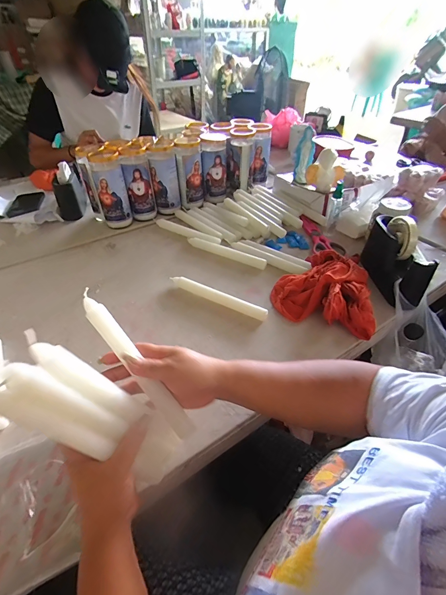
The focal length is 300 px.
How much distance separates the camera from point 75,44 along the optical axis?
43.04 inches

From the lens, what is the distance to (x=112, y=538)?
288 millimetres

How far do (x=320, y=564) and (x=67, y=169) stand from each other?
3.329 ft

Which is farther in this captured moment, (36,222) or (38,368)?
(36,222)

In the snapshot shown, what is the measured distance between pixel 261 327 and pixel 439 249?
0.551 meters

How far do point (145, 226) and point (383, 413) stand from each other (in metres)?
0.712

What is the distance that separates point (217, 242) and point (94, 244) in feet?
1.087

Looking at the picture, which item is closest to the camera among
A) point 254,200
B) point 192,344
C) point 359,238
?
point 192,344

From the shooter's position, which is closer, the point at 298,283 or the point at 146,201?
the point at 298,283

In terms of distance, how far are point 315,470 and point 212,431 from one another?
0.150 meters

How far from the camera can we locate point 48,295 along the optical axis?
638 mm

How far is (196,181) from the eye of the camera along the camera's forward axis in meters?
0.877

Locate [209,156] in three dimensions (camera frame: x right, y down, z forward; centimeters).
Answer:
(-3.8, -40.1, 86.4)

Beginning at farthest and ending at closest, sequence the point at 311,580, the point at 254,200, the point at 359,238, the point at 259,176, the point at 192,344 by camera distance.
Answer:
1. the point at 259,176
2. the point at 254,200
3. the point at 359,238
4. the point at 192,344
5. the point at 311,580

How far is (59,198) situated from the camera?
86.0cm

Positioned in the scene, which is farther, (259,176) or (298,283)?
(259,176)

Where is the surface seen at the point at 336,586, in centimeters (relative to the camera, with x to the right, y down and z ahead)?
(7.2, 18.4, 19.4)

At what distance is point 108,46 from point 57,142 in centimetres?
50.6

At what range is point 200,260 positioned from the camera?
705mm

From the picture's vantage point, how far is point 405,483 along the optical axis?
0.709 ft

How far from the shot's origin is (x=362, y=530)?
20.4 centimetres

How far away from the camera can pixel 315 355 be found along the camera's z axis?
50.7 cm

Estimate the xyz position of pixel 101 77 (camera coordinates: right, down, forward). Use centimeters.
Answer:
(-44.3, -80.4, 110.9)
